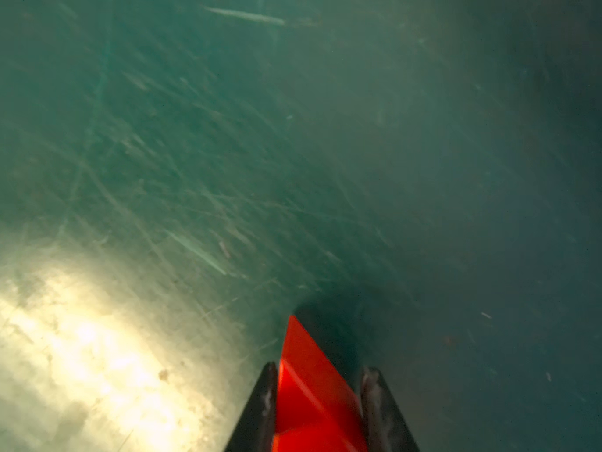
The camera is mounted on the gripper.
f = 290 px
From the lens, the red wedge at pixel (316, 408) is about 7.7 cm away.
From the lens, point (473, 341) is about 10.7 cm away.
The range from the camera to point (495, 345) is 10.7 cm.
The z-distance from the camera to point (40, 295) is 10.2 cm.
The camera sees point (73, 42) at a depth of 10.1 cm.
